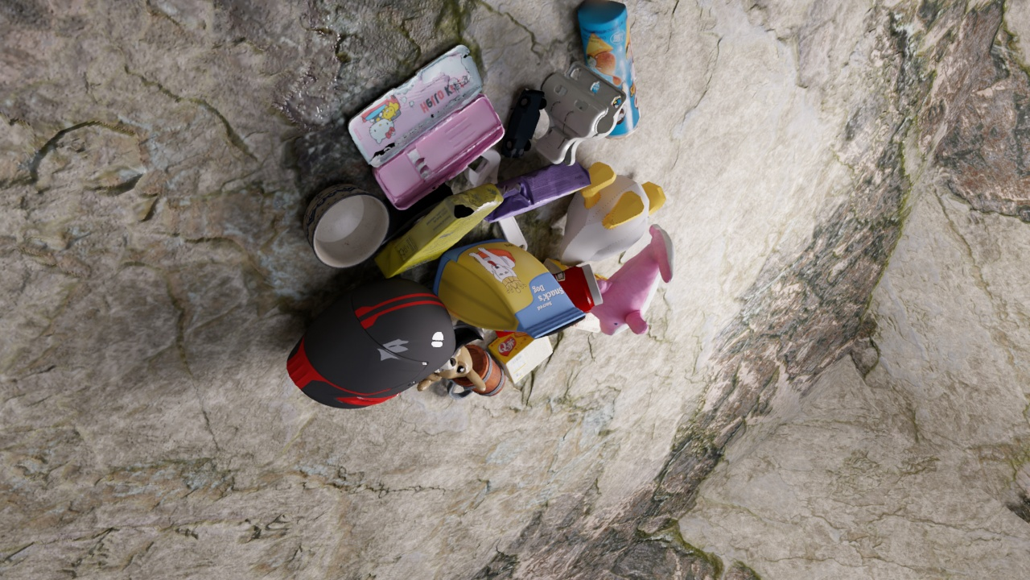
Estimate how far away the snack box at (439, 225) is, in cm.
106.3
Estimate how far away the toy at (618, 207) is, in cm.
135.0
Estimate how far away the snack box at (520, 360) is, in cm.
147.1
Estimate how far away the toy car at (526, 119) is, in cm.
112.9
